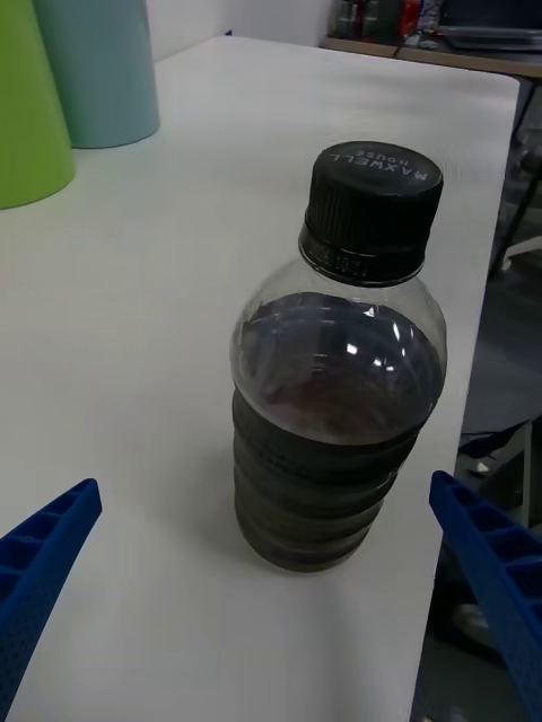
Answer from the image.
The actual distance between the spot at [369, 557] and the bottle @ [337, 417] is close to 13.3 cm.
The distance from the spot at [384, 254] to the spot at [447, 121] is 66.0 cm.
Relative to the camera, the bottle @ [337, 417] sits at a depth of 12.3 cm.
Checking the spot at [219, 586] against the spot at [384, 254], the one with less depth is the spot at [384, 254].
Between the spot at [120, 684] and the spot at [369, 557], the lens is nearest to the spot at [120, 684].
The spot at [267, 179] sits 49.3 cm from the camera.
